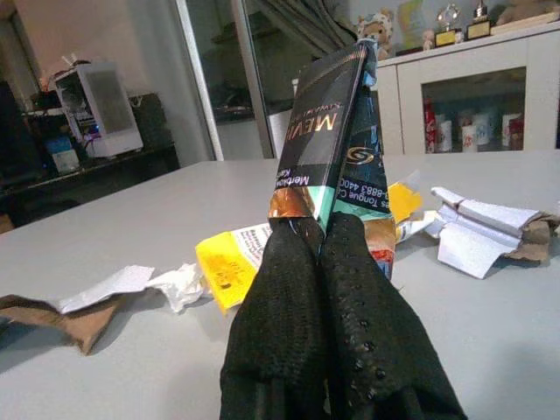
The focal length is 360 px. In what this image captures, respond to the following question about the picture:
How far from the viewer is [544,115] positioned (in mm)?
886

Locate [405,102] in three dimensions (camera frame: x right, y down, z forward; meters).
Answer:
(0.367, -0.320, 1.069)

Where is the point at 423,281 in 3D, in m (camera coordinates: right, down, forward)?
(0.116, 0.060, 0.295)

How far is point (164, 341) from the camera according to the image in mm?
282

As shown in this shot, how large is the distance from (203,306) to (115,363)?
0.082m

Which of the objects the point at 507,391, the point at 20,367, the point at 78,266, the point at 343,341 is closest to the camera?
the point at 343,341

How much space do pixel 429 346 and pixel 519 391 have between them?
0.568 feet

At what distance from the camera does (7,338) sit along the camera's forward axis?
33.0 centimetres

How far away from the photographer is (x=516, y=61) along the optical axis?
876 mm

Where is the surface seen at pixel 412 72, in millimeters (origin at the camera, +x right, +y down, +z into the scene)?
(372, -395, 1023)

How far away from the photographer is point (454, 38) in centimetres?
114.4

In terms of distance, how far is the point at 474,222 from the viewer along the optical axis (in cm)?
31.8

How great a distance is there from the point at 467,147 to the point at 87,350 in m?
1.107

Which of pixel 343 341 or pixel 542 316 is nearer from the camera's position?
pixel 343 341

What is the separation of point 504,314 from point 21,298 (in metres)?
0.393

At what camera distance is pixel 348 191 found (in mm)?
116

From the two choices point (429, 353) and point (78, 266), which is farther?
point (78, 266)

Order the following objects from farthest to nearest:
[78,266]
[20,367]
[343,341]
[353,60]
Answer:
[78,266]
[20,367]
[353,60]
[343,341]

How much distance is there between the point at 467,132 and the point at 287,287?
1.155 meters

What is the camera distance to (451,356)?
0.706ft

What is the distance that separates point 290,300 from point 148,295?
0.329 m

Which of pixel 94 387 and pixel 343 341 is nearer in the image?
pixel 343 341

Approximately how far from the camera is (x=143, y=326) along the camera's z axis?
0.306 m
